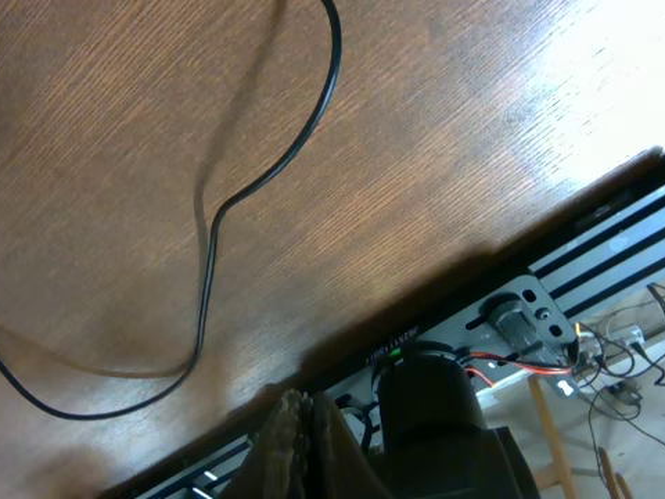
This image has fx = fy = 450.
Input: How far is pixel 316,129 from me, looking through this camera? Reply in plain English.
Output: Roughly 25.6 centimetres.
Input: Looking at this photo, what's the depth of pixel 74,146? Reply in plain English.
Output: Maybe 26.0 centimetres.
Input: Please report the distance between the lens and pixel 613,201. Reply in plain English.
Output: 27.0 centimetres, roughly.
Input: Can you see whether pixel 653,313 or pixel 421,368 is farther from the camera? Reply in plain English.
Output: Pixel 653,313 is the farther one.
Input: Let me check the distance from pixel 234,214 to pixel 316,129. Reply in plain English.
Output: My estimate is 7.4 centimetres.
